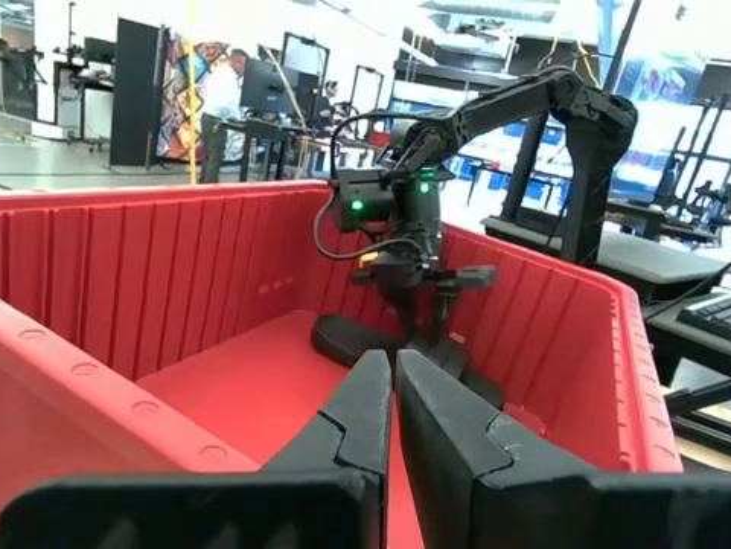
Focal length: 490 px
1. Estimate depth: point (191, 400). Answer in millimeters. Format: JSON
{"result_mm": 474}
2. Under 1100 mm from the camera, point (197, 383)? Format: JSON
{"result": true}
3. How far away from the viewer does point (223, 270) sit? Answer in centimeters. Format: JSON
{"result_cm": 54.8}
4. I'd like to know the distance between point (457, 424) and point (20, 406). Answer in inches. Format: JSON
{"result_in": 8.6}
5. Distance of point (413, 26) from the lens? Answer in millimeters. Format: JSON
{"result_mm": 6042}
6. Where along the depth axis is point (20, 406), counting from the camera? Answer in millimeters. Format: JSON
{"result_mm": 208}
